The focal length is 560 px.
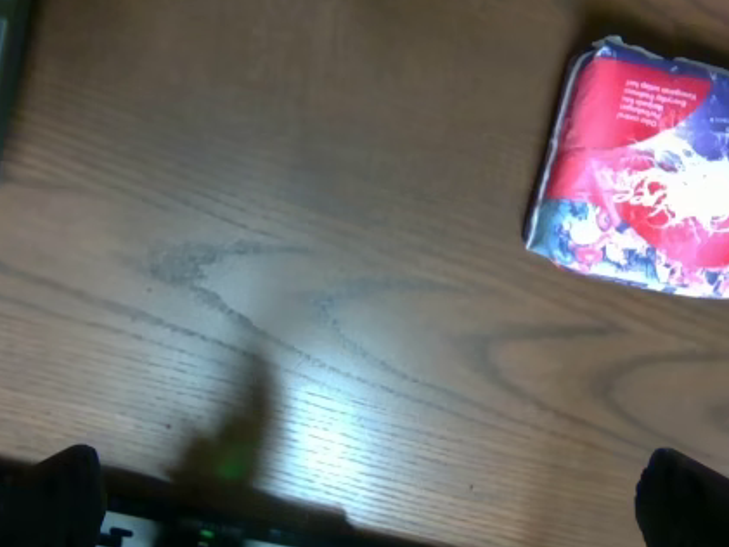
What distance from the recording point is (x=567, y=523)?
426mm

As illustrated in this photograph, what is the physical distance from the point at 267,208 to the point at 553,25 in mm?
207

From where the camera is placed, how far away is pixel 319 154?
0.348 meters

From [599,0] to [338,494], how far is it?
0.368 m

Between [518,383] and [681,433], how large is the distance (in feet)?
0.446

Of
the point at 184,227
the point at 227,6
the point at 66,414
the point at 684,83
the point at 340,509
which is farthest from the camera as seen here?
the point at 340,509

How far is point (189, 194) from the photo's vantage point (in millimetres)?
348

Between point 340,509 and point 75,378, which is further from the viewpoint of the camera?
point 340,509

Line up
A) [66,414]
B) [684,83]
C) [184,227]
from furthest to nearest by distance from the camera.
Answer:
[66,414] → [184,227] → [684,83]

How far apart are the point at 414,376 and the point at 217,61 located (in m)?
0.237

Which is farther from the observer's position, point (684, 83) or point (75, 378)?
point (75, 378)

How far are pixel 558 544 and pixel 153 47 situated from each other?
449 mm

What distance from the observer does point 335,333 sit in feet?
1.233

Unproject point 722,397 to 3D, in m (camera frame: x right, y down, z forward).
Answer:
(0.264, 0.091, 0.409)

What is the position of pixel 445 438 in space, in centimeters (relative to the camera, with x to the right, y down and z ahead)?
(5.8, 11.8, 40.1)

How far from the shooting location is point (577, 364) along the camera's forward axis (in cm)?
39.4

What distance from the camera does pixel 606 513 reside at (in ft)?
1.397

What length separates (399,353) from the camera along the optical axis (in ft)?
1.255

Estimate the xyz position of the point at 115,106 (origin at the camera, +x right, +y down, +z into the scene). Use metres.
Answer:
(-0.147, -0.099, 0.333)

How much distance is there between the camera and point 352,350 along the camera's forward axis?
0.379m

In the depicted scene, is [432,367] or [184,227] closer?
[184,227]

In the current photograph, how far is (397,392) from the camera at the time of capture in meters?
0.389

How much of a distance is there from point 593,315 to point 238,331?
241mm
